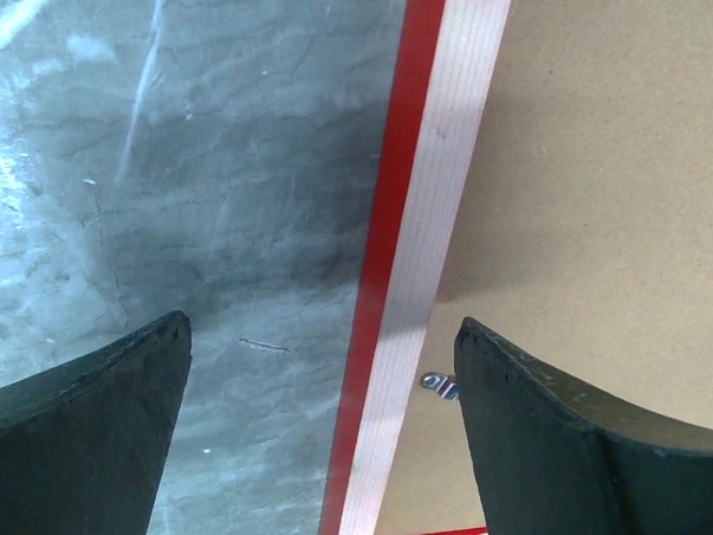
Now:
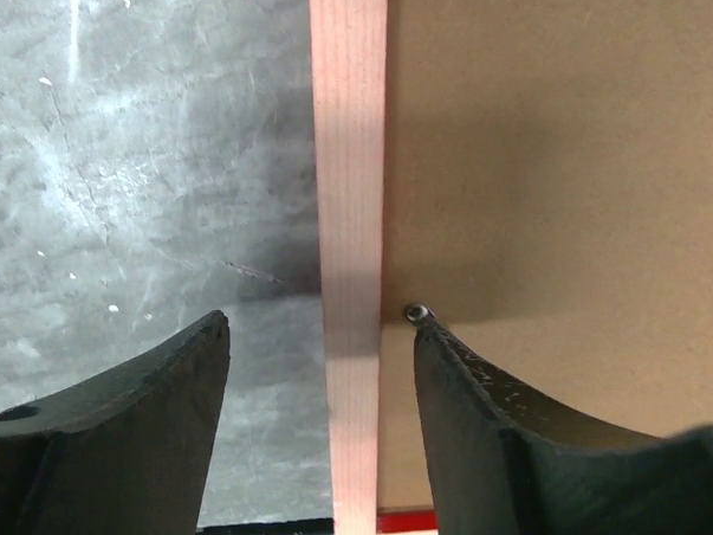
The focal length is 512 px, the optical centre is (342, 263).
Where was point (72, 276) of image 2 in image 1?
hidden
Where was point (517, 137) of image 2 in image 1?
[498, 233]
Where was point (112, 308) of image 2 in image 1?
hidden
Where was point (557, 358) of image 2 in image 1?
hidden
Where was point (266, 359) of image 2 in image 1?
[263, 419]
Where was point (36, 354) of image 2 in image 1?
hidden
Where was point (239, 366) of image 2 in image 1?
[236, 428]
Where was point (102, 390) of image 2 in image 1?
on the gripper
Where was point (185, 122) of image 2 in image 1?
[224, 219]
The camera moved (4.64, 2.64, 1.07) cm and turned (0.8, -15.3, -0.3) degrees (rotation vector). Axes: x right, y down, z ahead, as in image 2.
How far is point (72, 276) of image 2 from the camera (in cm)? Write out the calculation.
In image 1: hidden, so can't triangulate
Estimated depth ≈ 15.3 cm
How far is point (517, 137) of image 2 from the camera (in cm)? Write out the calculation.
In image 1: (498, 233)
Lens distortion: small
With the camera's turn undone = (498, 233) rotated by (-0.8, 15.3, 0.3) degrees = (665, 238)
Shift in x = 665 - 517 = 148 px
Pixels from centre = 665 - 342 = 323 px
Depth = (focal length × move right - pixels from centre × move ahead) / shift = (512 × 4.64 - 323 × 1.07) / 148 = (2375.68 - 345.61) / 148 = 2030.07 / 148 = 13.7 cm
